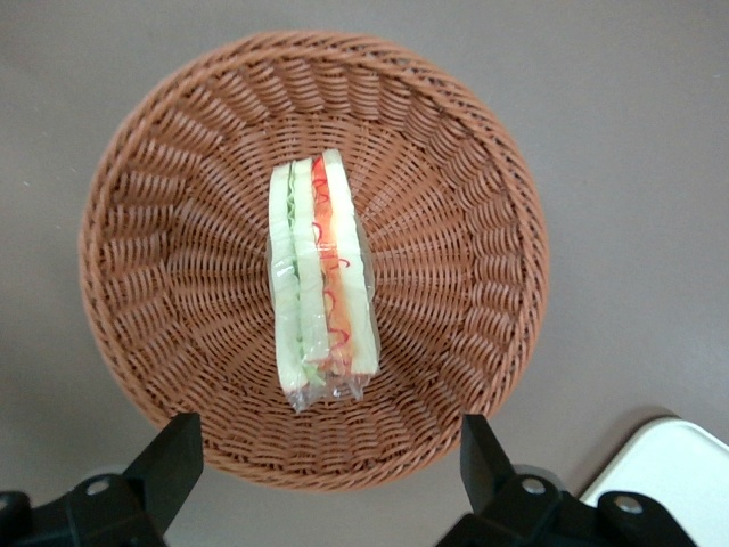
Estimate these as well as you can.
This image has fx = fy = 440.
To line the gripper up with the sandwich at <320, 286> in its own frame, it must move 3.8 cm up.
Relative to my fingers, the cream rectangular tray at <672, 457> is on my right.
In the end effector's own frame, reaching the round reddish-brown wicker basket at <149, 171> takes a move of 12.4 cm left, 10.0 cm up and 13.2 cm forward.
Seen from the wrist camera, the cream rectangular tray at <672, 457> sits off the gripper axis vertically, at 12.2 cm down.
To bring the tool in line with the sandwich at <320, 286>, nudge it left.
